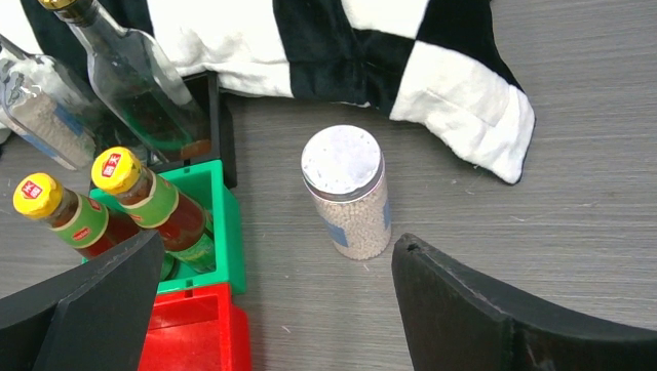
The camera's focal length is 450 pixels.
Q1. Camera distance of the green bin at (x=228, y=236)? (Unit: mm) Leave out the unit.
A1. 395

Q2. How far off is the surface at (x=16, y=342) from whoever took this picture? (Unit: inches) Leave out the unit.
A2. 2.6

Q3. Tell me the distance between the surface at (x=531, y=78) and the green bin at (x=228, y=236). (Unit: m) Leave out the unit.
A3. 0.356

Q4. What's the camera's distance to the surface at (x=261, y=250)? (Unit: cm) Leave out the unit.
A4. 45.3

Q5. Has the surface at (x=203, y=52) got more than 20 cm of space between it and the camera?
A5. yes

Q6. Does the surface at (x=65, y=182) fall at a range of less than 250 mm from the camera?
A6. no

